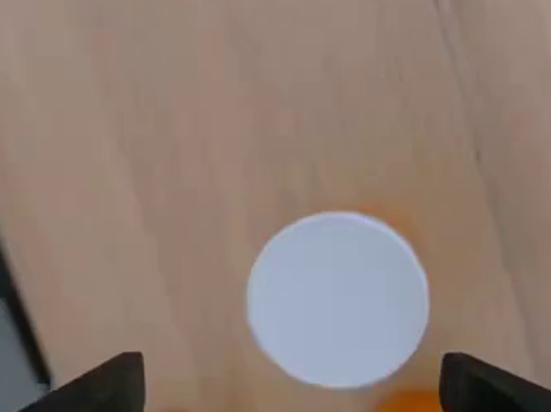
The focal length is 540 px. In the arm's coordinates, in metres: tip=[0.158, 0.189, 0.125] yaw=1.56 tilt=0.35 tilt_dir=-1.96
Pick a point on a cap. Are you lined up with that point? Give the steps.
Cap: pixel (339, 298)
Where the gripper would land: (326, 330)
Offset right in the image ≈ 0.003 m
Offset up in the image ≈ 0.008 m
Image right, in the arm's axes = (cos(yaw), sin(yaw)) = (cos(1.56), sin(1.56)) = (0.011, 1.000)
Image up, in the arm's axes = (-sin(yaw), cos(yaw)) = (-1.000, 0.011)
Move = offset right · image right + offset up · image up = 0.003 · (0.011, 1.000) + 0.008 · (-1.000, 0.011) = (-0.008, 0.003) m
Target = tip + move = (0.158, 0.189) + (-0.008, 0.003) = (0.150, 0.192) m
Length of the move = √((-0.008)² + 0.003²) = 0.009 m
Lined up (within 0.02 m)? 0.009 < 0.02, so yes
